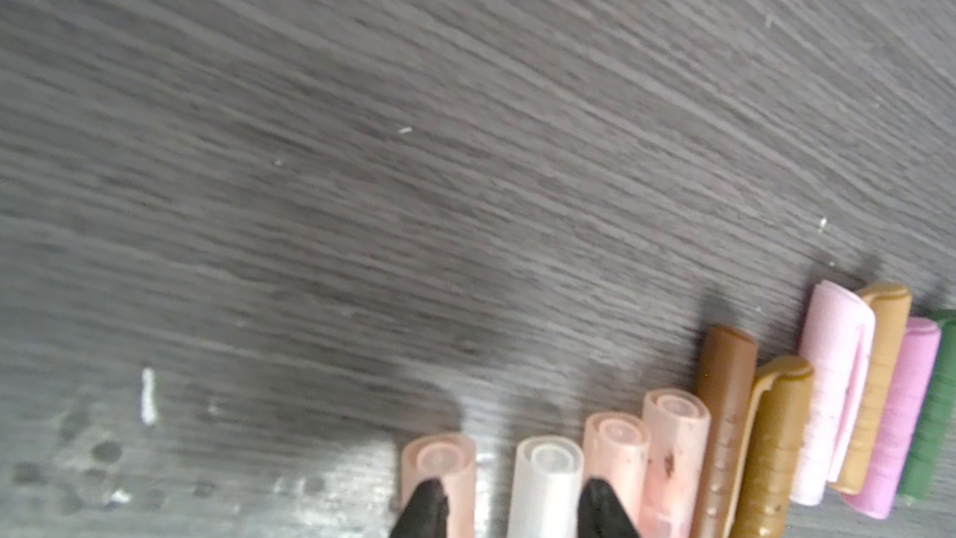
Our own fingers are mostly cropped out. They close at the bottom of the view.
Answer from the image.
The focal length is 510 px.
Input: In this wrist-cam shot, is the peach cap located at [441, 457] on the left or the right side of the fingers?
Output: left
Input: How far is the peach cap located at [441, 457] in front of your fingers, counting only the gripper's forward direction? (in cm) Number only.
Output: 1.4
